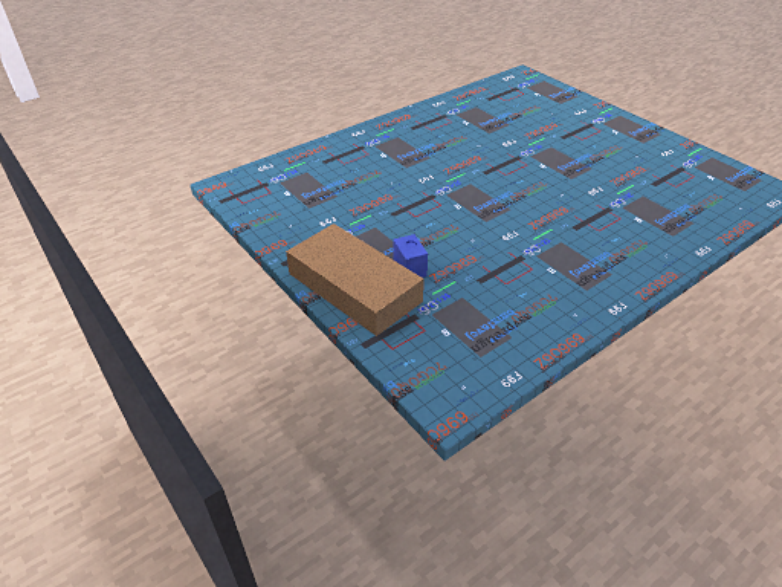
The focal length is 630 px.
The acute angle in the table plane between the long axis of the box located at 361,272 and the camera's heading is 46 deg.
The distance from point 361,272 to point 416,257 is 106mm.
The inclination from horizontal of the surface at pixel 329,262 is 0 deg.
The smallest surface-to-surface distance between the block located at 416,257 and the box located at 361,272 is 17mm.
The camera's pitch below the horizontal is 43 deg.
